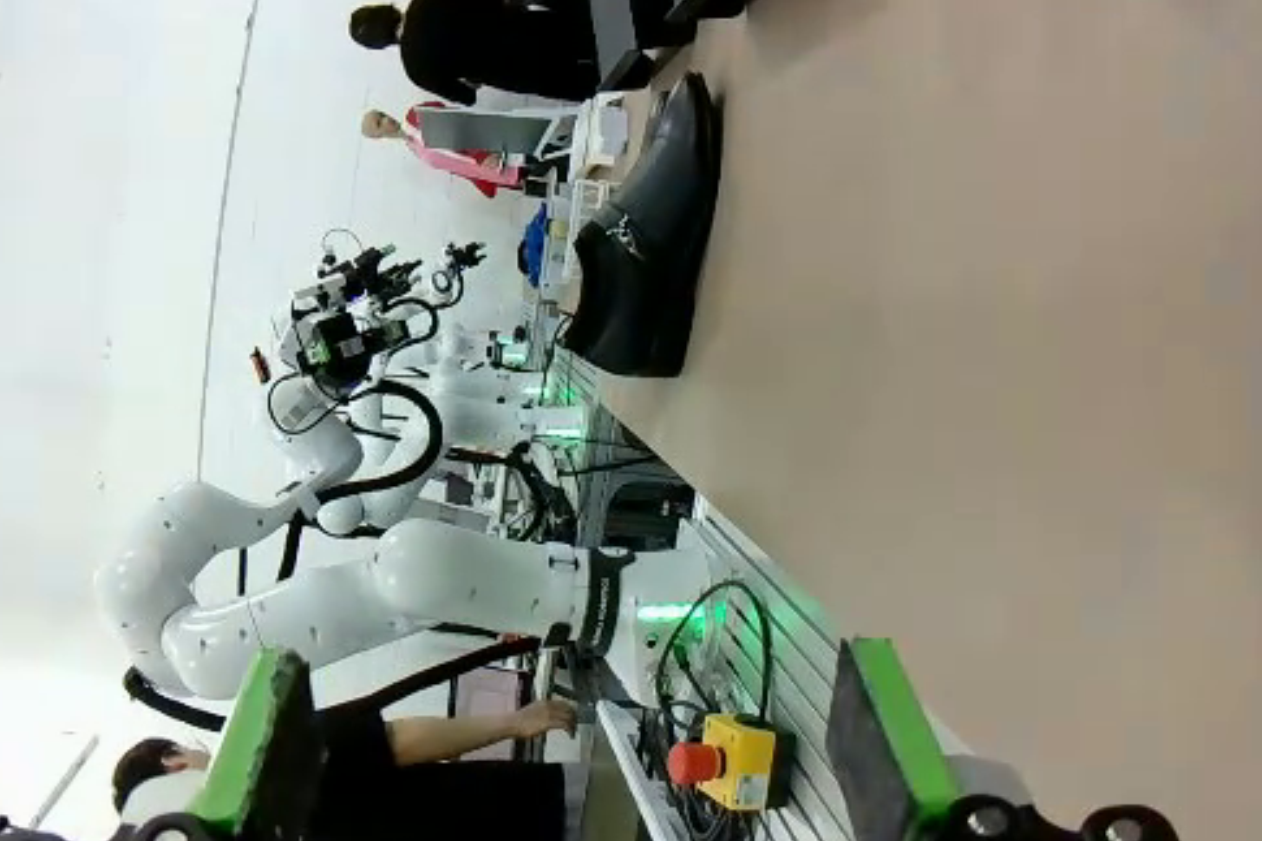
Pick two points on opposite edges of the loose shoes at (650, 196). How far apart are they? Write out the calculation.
True span ~ 26.1 cm
Edges: (616, 376), (671, 89)
Apparent span = sqrt((671 - 616)**2 + (376 - 89)**2) = 292 px
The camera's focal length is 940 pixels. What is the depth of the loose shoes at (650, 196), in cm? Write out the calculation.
Distance = focal length * true span / apparent span = 940 * 26.1 / 292 = 84.0 cm
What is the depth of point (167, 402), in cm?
470.4
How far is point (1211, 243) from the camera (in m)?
0.217
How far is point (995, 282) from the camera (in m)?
0.338
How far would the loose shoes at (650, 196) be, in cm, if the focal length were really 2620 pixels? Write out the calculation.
Distance = focal length * true span / apparent span = 2620 * 26.1 / 292 = 234.2 cm
